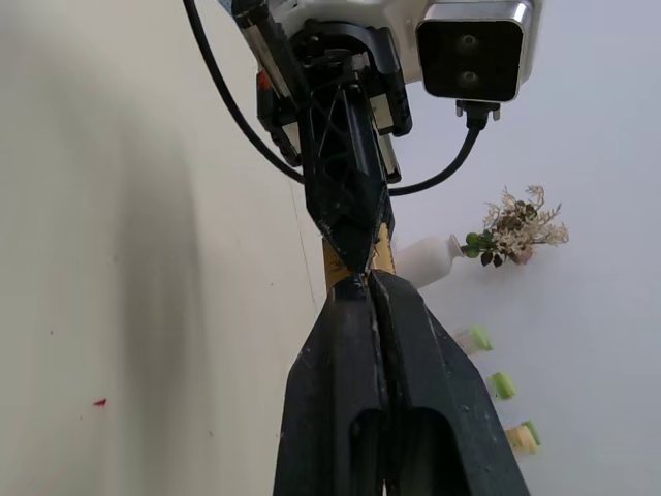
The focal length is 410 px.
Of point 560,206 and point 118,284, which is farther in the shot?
point 560,206

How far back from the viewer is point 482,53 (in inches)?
5.88

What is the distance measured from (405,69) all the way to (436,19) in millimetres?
34

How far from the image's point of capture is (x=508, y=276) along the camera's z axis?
0.701 metres

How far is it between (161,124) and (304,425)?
12.90 inches

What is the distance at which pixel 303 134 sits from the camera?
0.464ft

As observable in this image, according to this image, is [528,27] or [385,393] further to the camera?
[528,27]

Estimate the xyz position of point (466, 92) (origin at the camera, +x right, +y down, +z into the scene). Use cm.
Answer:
(5.6, -6.2, 16.2)

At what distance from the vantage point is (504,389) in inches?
20.48

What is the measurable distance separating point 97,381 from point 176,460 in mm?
58

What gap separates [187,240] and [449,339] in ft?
0.849

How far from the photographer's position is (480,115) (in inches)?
6.84

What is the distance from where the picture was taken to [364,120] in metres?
0.137

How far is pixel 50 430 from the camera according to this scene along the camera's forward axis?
16.4 cm

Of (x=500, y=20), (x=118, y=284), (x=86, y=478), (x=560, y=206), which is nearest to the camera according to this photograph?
(x=500, y=20)

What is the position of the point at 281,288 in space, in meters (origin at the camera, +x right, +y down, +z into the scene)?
(-0.043, 0.038, 0.383)

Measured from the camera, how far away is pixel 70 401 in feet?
0.578

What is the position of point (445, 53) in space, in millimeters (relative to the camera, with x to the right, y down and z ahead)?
(45, -74, 154)

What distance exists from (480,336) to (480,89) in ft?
1.503

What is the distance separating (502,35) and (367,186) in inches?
3.00

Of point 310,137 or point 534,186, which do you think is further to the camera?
point 534,186

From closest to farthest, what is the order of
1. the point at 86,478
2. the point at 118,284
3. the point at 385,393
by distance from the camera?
the point at 385,393 → the point at 86,478 → the point at 118,284

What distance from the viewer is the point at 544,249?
2.256 feet
